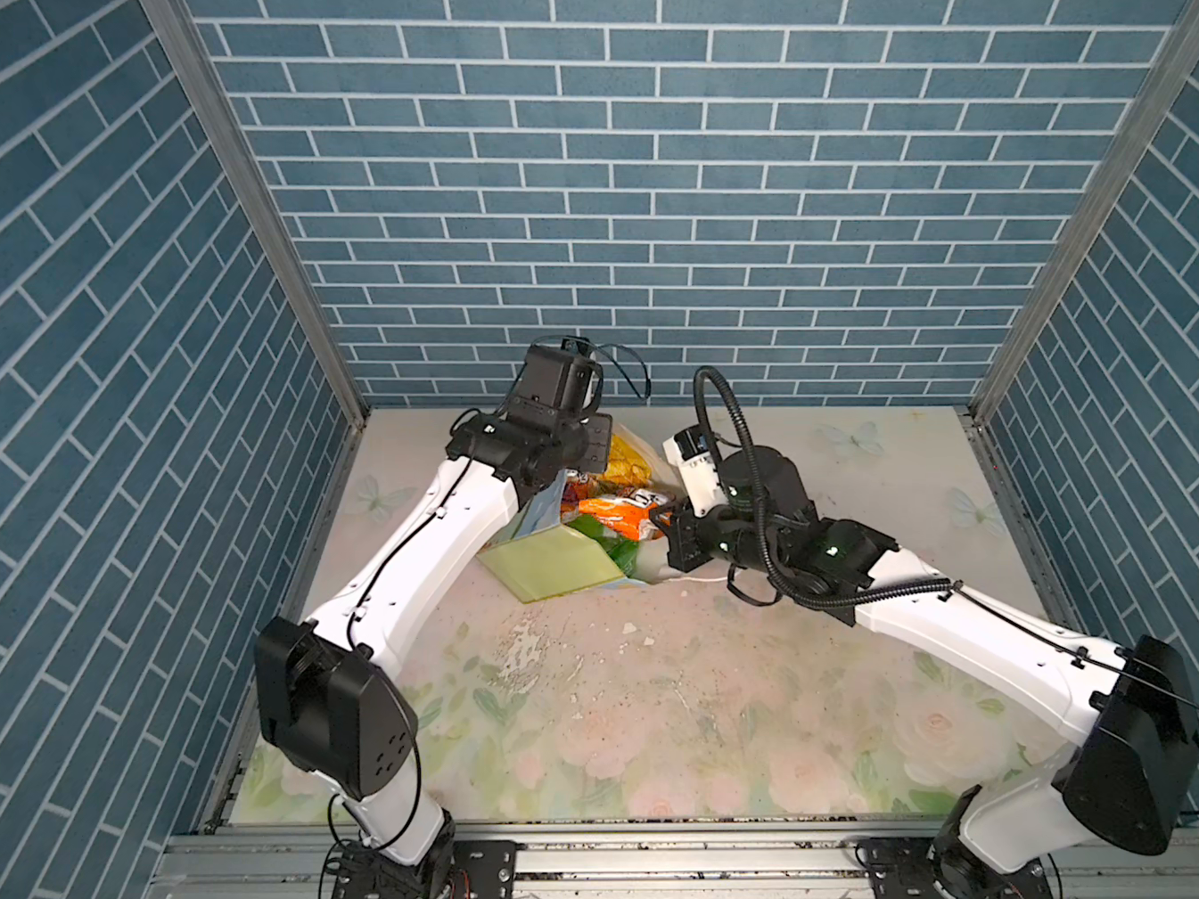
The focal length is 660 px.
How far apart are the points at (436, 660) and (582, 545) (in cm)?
33.0
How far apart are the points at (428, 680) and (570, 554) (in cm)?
31.7
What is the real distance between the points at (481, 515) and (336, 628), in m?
0.135
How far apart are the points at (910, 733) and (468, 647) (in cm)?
61.5
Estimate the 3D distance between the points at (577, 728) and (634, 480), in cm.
33.6
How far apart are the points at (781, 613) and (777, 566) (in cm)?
42.8
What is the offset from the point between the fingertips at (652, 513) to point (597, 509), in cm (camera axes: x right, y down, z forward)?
-6.3, -0.6, -1.7
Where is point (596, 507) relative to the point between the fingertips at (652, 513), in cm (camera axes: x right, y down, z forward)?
-6.4, -0.8, -1.7
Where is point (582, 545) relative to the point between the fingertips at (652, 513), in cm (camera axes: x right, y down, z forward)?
-8.2, 3.7, -0.7
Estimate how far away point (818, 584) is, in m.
0.561
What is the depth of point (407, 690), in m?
0.901
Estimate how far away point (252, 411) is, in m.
0.958
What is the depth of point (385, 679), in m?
0.443
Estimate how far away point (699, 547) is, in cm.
69.6
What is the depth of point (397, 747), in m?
0.493
